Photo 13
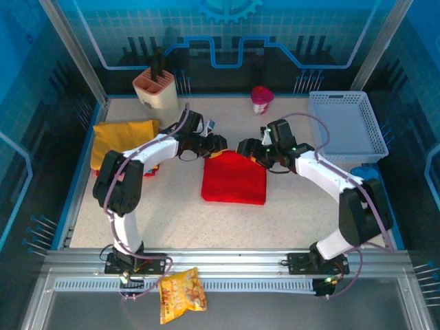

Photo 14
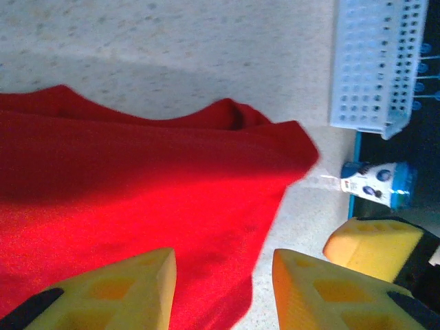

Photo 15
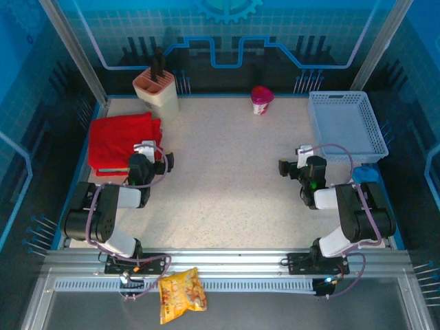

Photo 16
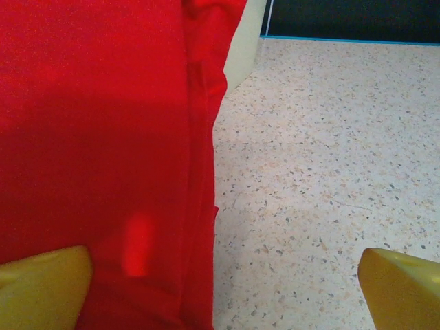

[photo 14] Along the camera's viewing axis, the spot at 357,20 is 37.5 cm out.
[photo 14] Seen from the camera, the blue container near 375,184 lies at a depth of 47.8 cm.
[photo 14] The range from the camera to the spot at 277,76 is 30.0 cm.
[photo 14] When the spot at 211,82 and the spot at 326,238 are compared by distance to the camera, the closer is the spot at 211,82.
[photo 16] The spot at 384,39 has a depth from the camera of 43.8 cm.
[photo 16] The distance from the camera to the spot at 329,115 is 27.6 cm.
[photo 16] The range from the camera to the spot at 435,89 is 32.3 cm.
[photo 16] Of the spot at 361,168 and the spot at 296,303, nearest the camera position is the spot at 296,303.
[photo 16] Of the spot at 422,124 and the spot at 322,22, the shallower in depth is the spot at 422,124.
